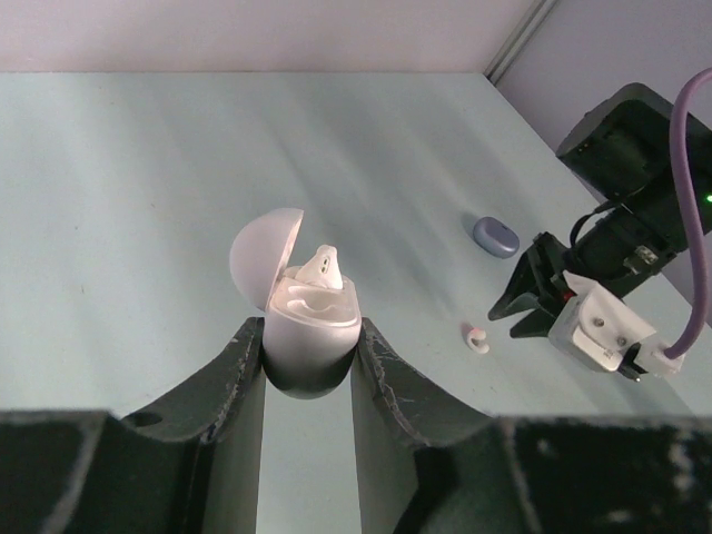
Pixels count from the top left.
distance from camera to point <463, 245>	63.6 cm
far object point <405, 312> vs point <10, 332>	point <405, 312>
distance from camera to point <305, 32>	67.4 cm
point <320, 334> camera range	11.3 cm
true distance point <463, 245> to point <320, 334>	54.5 cm
direct distance point <305, 32>–point <253, 37>	8.2 cm
